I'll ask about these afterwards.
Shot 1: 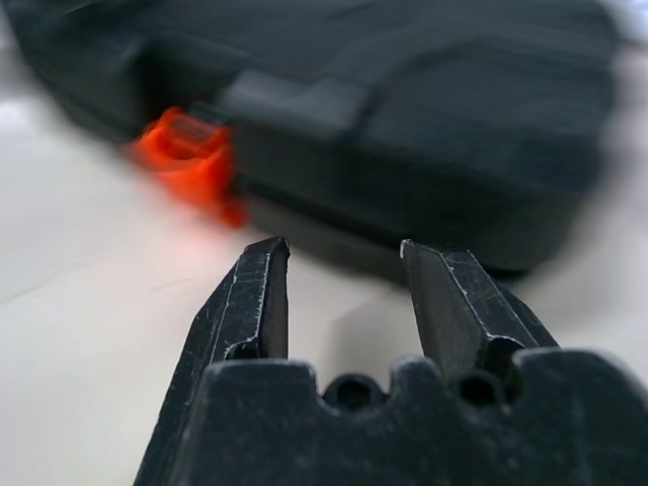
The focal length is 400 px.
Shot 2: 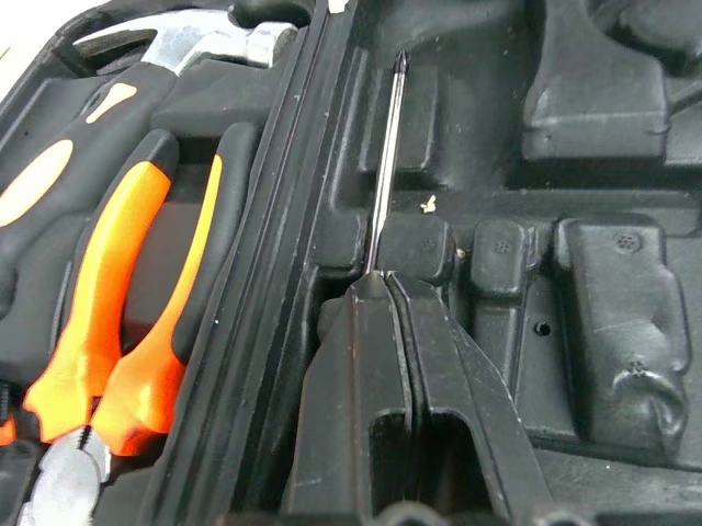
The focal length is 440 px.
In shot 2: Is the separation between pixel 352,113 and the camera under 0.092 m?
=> No.
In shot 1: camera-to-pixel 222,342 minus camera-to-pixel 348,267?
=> -0.078 m.
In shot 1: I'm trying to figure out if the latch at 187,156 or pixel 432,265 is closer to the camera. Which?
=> Pixel 432,265.
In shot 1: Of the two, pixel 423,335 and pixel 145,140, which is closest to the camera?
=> Pixel 423,335.
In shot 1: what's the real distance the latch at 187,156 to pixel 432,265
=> 0.090 m.
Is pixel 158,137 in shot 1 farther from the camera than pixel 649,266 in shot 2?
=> Yes.
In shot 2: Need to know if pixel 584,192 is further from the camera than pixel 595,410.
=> Yes.
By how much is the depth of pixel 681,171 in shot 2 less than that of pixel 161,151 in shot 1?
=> 0.025 m.
